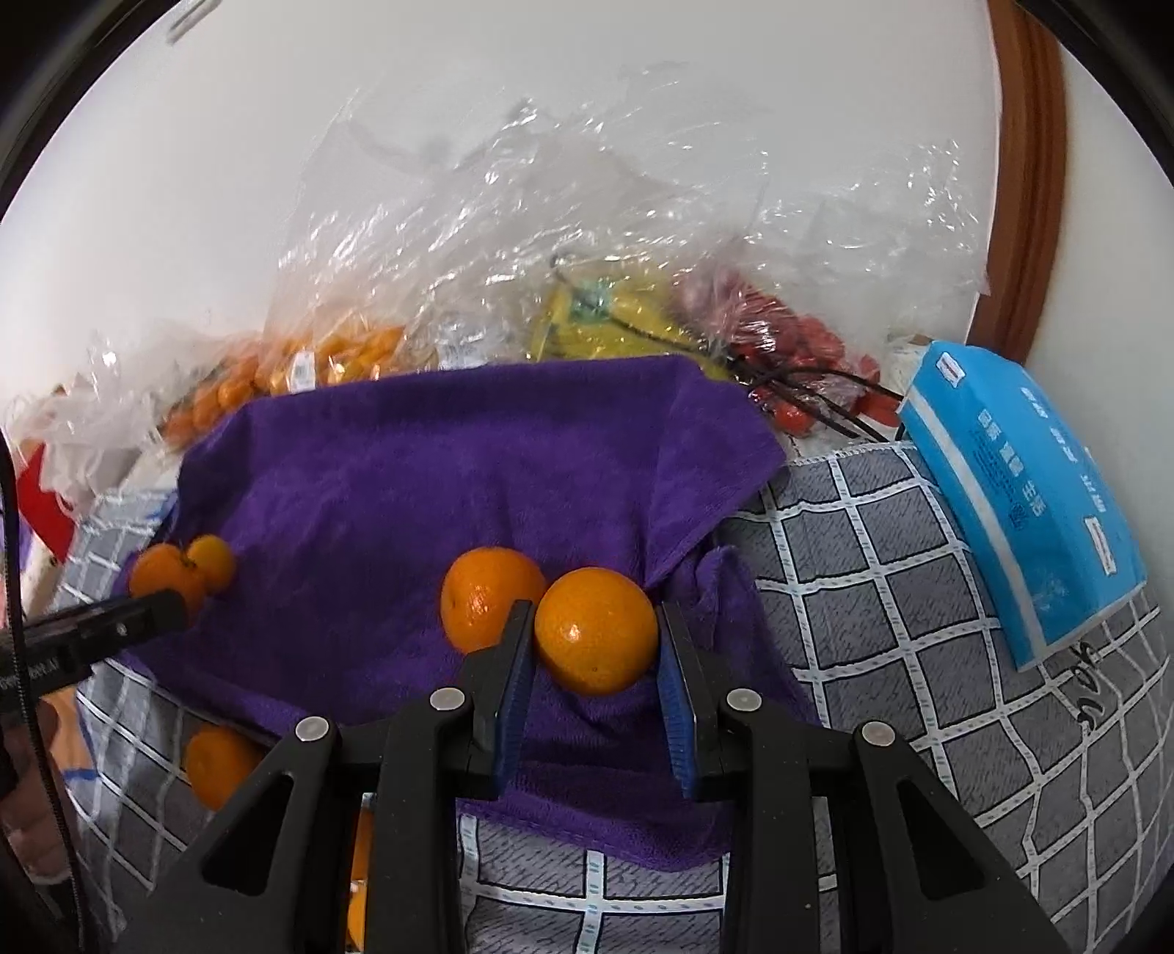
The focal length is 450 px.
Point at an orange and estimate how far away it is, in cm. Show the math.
Location: (593, 621)
Endpoints: (534, 631), (657, 631)
Apparent size = 657 − 534 = 123 px
Actual size ≈ 2.9 cm
Distance from the camera = focal length × actual size ÷ apparent size = 450 × 2.9 ÷ 123 = 10.6 cm
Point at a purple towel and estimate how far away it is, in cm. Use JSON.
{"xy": [344, 498], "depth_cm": 23.1}
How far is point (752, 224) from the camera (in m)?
0.267
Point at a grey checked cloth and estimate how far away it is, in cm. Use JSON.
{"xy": [845, 571], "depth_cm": 17.3}
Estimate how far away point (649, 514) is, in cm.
18.6
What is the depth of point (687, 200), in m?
0.233
